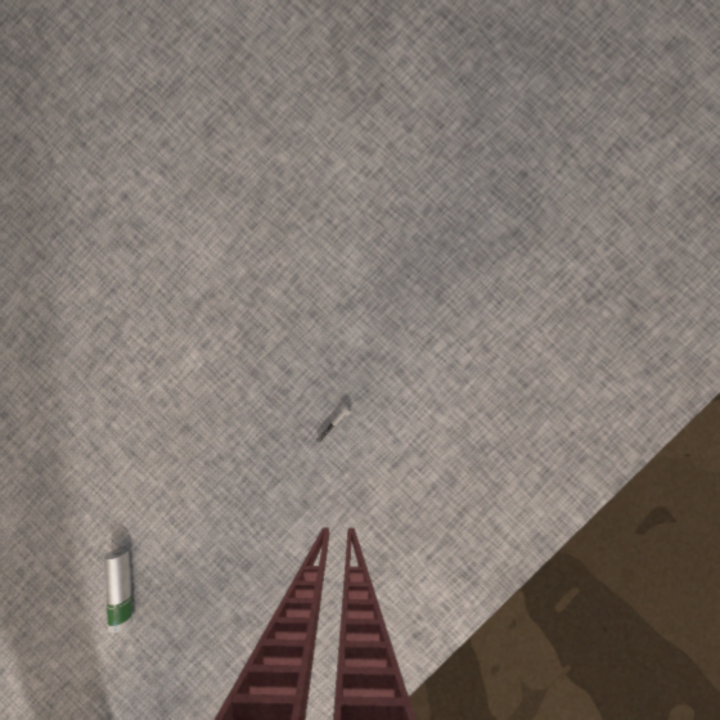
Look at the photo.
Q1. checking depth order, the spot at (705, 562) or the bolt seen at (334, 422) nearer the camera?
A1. The bolt seen at (334, 422)

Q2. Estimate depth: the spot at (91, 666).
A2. 0.309 meters

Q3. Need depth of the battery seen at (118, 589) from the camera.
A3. 0.290 meters

